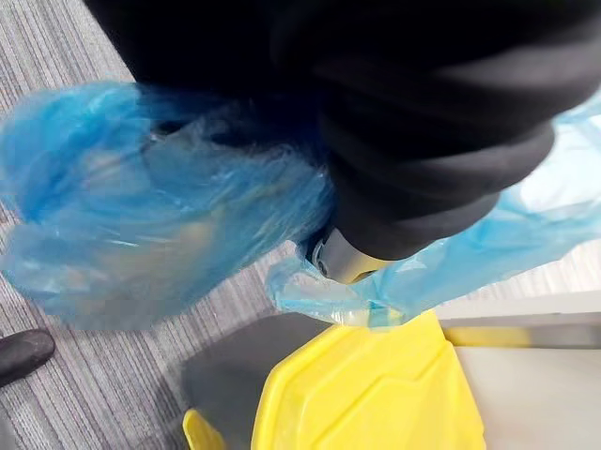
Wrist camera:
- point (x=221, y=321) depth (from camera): 0.617 m
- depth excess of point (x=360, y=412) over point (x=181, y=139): 0.169 m
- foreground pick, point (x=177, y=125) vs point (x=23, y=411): point (x=177, y=125)
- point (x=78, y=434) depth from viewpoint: 0.476 m
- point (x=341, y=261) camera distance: 0.090 m
